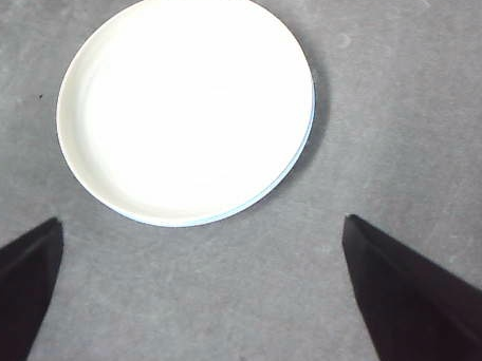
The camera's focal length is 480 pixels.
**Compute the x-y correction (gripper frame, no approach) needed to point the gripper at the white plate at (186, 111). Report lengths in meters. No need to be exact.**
left 0.01m and down 0.07m

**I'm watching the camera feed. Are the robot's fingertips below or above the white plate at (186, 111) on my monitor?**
below

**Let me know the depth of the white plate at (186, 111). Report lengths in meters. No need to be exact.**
about 0.40m

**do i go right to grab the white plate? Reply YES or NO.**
NO

